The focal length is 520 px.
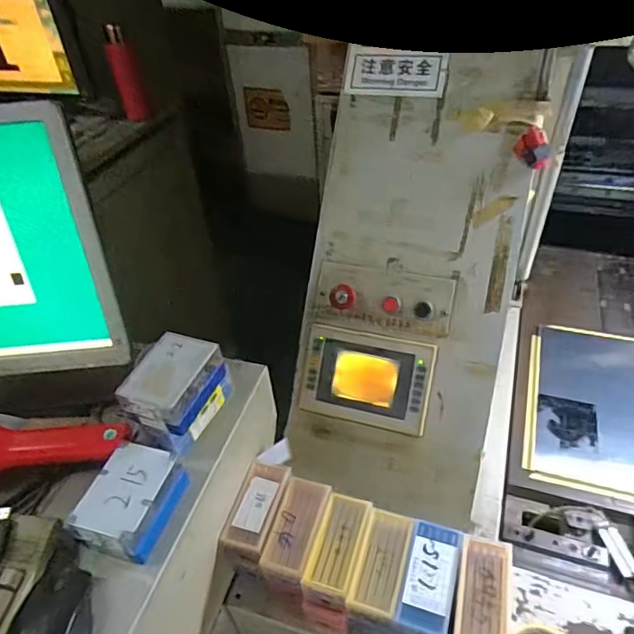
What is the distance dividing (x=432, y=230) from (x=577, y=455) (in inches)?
19.26

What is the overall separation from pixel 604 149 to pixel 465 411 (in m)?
0.982

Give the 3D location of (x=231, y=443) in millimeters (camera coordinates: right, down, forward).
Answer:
(-111, 165, 669)

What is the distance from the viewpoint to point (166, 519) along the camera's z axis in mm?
578

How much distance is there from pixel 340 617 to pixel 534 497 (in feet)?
1.349

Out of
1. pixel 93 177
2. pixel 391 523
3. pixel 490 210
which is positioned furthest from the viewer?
pixel 93 177

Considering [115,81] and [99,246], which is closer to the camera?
[99,246]

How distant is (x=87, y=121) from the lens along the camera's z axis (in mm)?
1331

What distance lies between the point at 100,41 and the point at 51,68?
14.5cm

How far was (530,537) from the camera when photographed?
2.636ft

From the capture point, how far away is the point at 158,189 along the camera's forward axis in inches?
55.64

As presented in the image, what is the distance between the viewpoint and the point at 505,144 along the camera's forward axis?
28.59 inches

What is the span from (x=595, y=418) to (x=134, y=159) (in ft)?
3.963

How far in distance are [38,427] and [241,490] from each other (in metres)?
0.275

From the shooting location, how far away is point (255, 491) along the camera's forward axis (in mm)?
721

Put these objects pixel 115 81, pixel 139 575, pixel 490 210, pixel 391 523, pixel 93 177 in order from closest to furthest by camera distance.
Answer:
pixel 139 575 < pixel 391 523 < pixel 490 210 < pixel 93 177 < pixel 115 81

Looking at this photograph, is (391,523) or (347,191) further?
(347,191)

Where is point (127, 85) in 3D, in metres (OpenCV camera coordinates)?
(-0.486, -0.595, 1.323)

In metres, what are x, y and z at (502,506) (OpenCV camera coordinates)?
(0.309, 0.316, 0.859)

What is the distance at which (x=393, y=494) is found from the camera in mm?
771

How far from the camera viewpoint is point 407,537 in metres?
0.649

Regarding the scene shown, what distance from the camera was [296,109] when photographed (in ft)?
8.336
